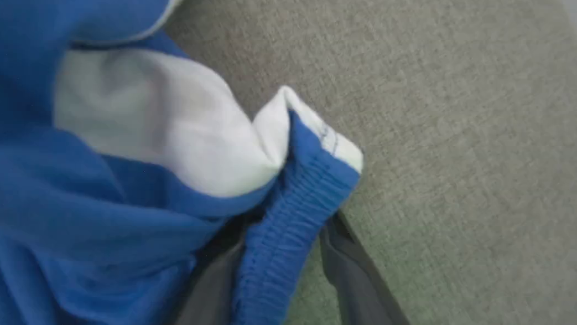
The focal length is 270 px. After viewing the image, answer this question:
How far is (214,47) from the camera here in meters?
0.102

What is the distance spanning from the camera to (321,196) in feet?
0.293

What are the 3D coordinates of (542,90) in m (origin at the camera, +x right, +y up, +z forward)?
(0.126, 0.036, 0.133)

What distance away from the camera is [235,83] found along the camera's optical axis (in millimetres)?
102

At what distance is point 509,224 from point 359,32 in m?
0.107

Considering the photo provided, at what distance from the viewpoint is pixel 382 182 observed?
0.109 m

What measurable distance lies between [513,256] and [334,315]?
8.6 centimetres

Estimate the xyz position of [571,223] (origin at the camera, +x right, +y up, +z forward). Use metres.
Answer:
(0.138, -0.030, 0.128)

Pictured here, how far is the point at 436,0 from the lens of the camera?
123 mm

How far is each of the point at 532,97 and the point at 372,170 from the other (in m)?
0.095

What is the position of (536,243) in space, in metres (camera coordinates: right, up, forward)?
(0.114, -0.037, 0.122)

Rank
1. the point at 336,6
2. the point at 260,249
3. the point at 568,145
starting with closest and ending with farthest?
the point at 260,249
the point at 336,6
the point at 568,145

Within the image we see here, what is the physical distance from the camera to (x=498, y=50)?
0.128 meters

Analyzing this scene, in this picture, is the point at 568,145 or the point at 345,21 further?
the point at 568,145

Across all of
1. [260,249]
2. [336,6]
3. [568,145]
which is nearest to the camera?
[260,249]

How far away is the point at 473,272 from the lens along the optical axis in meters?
0.114

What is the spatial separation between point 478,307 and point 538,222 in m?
0.049

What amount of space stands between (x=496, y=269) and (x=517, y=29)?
11.6 centimetres

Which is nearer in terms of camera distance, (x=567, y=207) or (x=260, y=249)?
(x=260, y=249)

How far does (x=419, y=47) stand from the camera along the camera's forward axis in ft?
0.387

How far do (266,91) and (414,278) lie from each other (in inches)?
3.70

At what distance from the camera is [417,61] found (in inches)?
4.60

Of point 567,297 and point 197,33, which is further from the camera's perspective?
point 567,297
